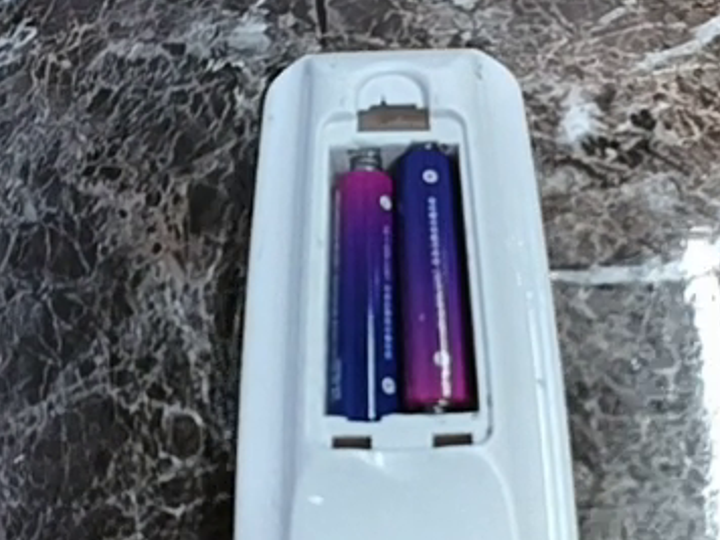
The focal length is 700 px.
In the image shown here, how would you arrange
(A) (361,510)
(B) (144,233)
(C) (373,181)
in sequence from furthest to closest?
1. (B) (144,233)
2. (C) (373,181)
3. (A) (361,510)

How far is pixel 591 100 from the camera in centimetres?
14.4

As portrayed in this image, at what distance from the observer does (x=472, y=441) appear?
0.092 m

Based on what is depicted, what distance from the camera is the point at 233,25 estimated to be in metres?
0.164

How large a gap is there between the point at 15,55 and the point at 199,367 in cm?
10.8

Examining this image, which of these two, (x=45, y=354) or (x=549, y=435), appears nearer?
(x=549, y=435)

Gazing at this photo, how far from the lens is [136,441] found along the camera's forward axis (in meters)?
0.122

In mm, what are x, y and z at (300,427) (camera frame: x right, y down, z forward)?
(-8, 22, 95)

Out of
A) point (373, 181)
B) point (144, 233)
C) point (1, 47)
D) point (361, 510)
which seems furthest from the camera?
point (1, 47)

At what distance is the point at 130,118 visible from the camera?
0.505 ft

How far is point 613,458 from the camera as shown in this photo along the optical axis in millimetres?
113

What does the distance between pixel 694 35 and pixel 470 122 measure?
78 millimetres

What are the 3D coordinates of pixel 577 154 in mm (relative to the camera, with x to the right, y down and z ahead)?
(45, -24, 139)

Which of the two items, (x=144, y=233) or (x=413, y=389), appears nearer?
(x=413, y=389)

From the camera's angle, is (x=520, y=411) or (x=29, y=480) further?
(x=29, y=480)

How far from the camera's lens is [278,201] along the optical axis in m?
0.115

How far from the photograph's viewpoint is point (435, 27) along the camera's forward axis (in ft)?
0.515

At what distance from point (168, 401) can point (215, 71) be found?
78 mm

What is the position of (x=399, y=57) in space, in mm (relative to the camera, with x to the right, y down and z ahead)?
(7, -40, 126)

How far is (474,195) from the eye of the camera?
11.1cm

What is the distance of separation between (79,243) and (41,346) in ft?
0.078

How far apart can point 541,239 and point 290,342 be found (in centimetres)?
4.3
